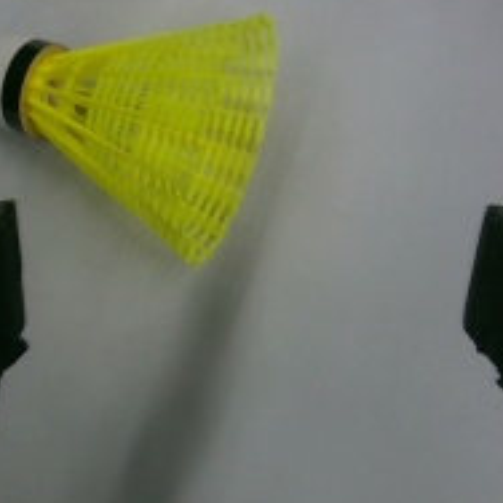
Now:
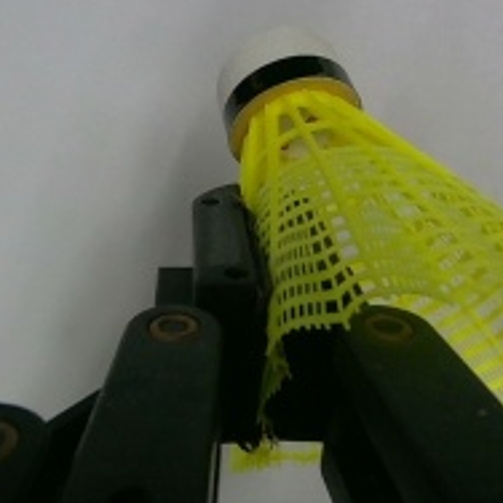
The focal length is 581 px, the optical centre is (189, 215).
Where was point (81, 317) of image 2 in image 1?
out of view
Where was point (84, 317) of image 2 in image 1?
out of view
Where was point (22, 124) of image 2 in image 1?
out of view
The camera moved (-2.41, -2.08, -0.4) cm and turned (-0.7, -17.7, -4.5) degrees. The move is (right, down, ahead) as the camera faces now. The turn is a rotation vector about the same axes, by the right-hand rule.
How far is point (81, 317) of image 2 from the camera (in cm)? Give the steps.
Match in image 1: out of view, so can't triangulate
Estimated depth ≈ 20.0 cm
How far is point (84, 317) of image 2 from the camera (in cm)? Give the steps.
Match in image 1: out of view, so can't triangulate
Estimated depth ≈ 20.0 cm
